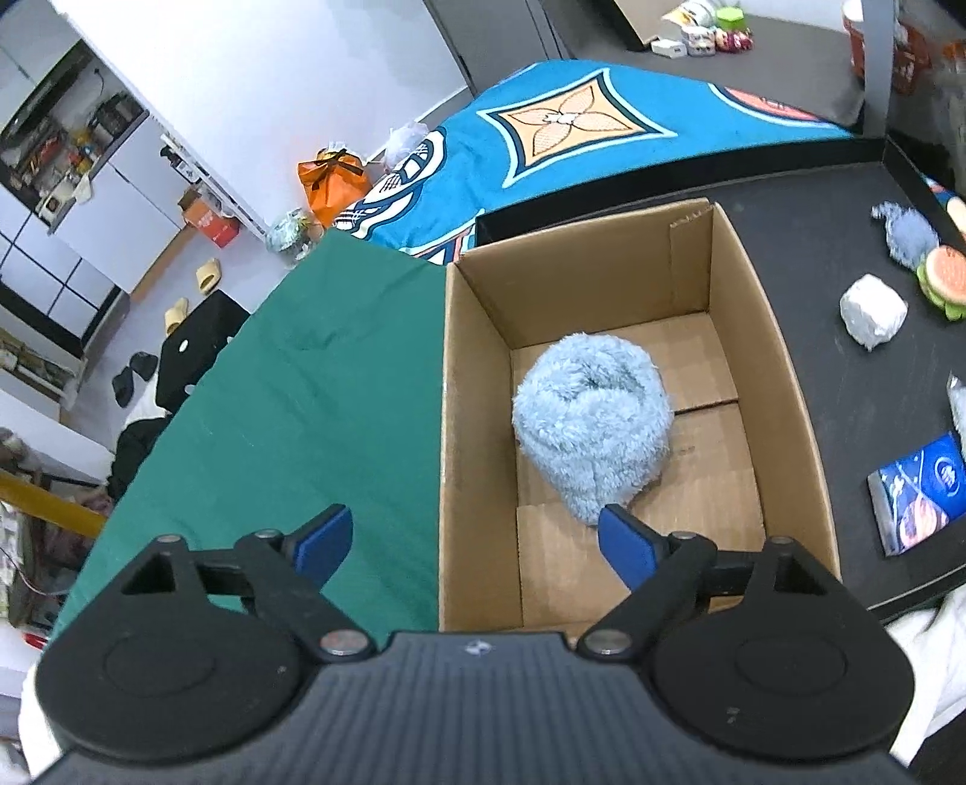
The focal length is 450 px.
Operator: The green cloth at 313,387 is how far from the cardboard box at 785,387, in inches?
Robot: Approximately 13.7 inches.
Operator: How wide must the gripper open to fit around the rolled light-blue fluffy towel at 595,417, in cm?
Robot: Approximately 7.2 centimetres.
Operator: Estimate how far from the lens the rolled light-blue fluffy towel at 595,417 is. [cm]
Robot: Approximately 18.6 centimetres.
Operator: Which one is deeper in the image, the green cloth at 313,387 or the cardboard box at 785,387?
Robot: The green cloth.
